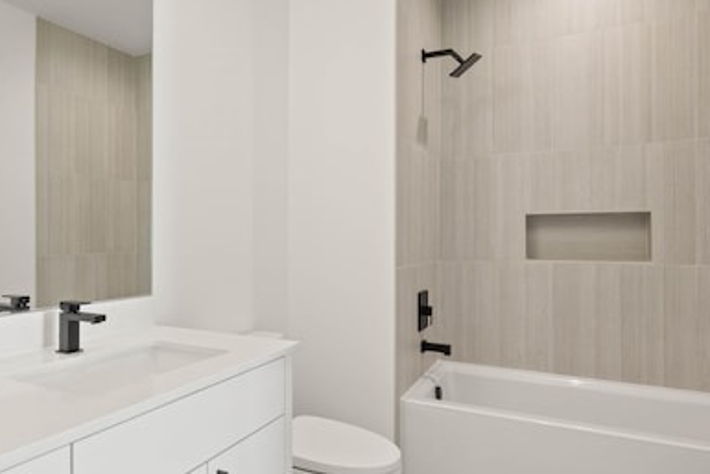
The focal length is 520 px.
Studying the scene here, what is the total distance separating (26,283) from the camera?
125 cm

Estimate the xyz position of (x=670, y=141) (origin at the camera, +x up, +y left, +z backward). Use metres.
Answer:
(0.45, -1.43, -2.66)

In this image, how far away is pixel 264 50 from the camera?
2.28 meters

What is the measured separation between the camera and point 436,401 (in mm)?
2433

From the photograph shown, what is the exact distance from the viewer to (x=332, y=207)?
241 centimetres

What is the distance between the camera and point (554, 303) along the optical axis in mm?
2846

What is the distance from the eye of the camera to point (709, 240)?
103 inches

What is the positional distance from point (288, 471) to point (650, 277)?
2026mm

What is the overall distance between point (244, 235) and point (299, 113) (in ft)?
2.33

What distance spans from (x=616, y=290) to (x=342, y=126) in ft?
5.13

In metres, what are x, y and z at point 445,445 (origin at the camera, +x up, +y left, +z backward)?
(-0.88, -0.37, -2.30)

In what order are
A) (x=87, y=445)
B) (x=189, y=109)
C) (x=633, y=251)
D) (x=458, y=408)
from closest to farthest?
(x=87, y=445) → (x=189, y=109) → (x=458, y=408) → (x=633, y=251)

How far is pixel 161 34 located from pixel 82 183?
0.58 metres

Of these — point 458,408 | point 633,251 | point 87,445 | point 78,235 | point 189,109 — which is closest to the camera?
point 87,445

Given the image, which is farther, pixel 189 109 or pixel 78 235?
pixel 189 109

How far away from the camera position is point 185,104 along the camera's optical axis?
5.82ft

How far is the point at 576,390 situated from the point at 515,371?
0.28 metres

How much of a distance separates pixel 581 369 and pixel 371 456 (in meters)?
1.48

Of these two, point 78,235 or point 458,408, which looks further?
point 458,408

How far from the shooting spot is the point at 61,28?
1.35 metres

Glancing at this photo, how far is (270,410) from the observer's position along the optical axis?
1.42 meters

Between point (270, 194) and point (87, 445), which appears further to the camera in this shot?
point (270, 194)

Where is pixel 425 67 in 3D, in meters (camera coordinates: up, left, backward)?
(0.87, -0.34, -2.76)
